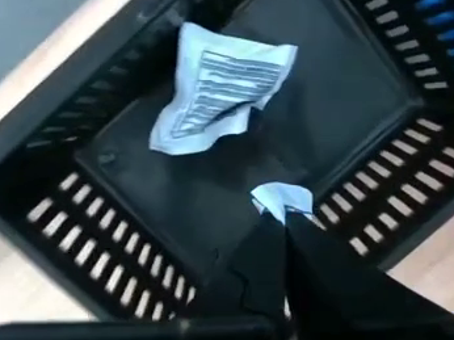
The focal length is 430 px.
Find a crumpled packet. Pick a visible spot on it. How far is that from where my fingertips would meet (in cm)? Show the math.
Where the fingertips would meet: at (279, 227), depth ≈ 11.0 cm
Crumpled packet: at (214, 88), depth ≈ 15.2 cm
Forward = object depth - fingertip depth = 15.2 - 11.0 = 4.2 cm
Right of the fingertips ≈ -1.9 cm
Down from the fingertips ≈ -4.2 cm
Distance = √(forward² + right² + down²) = √(4.2² + (-1.9)² + (-4.2)²) = 6.2 cm
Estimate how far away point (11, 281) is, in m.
0.178
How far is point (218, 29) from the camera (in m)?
0.165
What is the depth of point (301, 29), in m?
0.168
